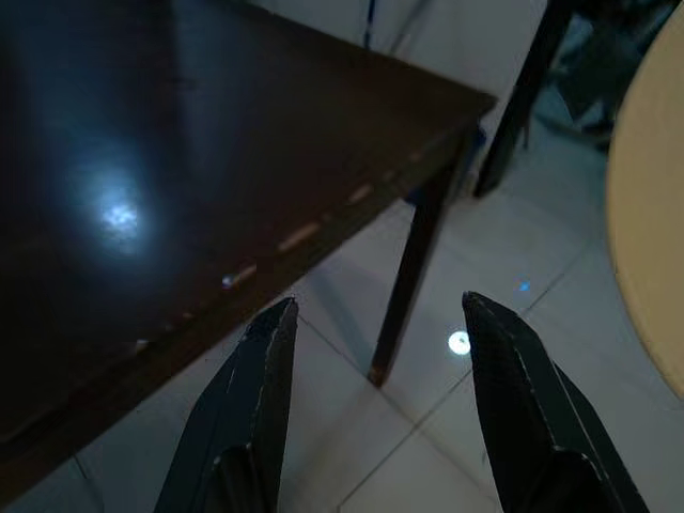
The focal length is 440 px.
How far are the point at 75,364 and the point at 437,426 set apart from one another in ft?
2.83

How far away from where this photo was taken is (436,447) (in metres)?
0.91

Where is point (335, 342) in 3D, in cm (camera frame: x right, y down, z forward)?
(-2.5, 21.1, 107.7)

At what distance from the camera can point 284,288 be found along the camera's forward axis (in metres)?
0.32

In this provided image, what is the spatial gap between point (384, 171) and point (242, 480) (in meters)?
0.33

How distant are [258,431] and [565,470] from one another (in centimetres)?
4.8

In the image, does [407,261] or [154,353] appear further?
[407,261]

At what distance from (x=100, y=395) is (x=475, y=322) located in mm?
206

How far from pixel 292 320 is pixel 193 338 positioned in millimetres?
182

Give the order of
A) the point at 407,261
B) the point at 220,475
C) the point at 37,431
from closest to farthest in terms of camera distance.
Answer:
the point at 220,475, the point at 37,431, the point at 407,261

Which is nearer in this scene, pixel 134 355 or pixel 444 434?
pixel 134 355

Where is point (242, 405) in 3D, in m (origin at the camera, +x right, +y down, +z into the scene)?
(-0.017, 0.025, 0.073)

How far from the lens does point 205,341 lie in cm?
27.4

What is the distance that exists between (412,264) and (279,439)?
64.8cm

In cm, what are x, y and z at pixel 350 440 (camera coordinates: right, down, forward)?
(1.0, 37.8, 89.7)

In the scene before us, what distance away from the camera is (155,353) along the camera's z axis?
0.792ft

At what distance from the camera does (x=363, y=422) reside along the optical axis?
932 millimetres

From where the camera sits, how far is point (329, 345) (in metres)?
1.07

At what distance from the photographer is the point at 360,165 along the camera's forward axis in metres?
0.39

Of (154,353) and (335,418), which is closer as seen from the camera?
(154,353)

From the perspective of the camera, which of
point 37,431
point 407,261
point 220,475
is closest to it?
point 220,475

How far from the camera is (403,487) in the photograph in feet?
2.77

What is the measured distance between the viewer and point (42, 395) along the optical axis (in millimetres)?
205
